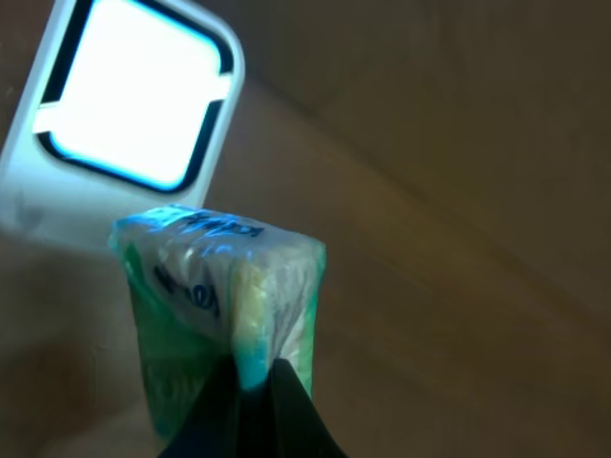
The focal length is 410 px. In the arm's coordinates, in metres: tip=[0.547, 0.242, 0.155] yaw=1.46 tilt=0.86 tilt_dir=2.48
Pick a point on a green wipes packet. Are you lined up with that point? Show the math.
Green wipes packet: at (225, 272)
Where the gripper would land, going straight down: (117, 355)
Error right in the image ≈ -0.015 m, after correcting for the viewing angle (in raw pixels, the point is right of the landing spot)
Error up in the image ≈ 0.023 m
Image right, in the arm's axes = (cos(yaw), sin(yaw)) = (cos(1.46), sin(1.46)) = (0.111, 0.994)
Image up, in the arm's axes = (-sin(yaw), cos(yaw)) = (-0.994, 0.111)
Move = error right × image right + error up × image up = -0.015 × (0.111, 0.994) + 0.023 × (-0.994, 0.111) = (-0.025, -0.012) m
Target = tip + move = (0.547, 0.242) + (-0.025, -0.012) = (0.522, 0.230) m
Distance to move = √((-0.025)² + (-0.012)²) = 0.028 m
Lined up (within 0.02 m)? 0.028 ≥ 0.02, so no
